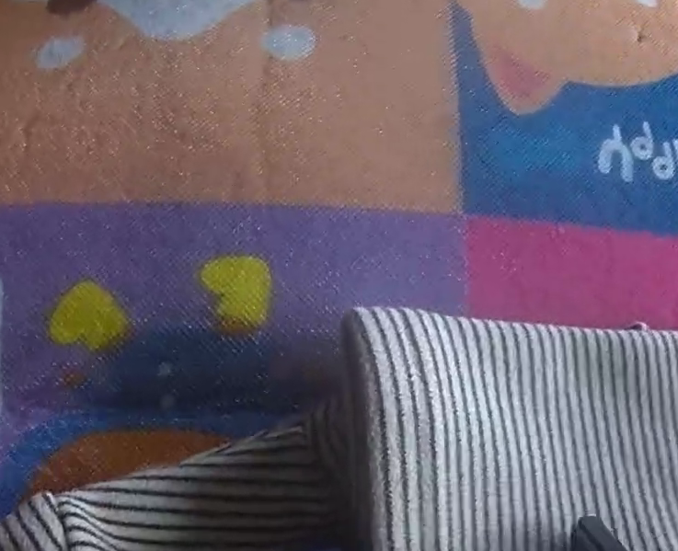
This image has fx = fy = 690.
Input: Where in the image can you see the striped shirt?
Output: [645, 441]
Input: I'd like to know the distance between pixel [280, 113] and the cartoon blanket seen at [185, 146].
Output: around 0.03 m
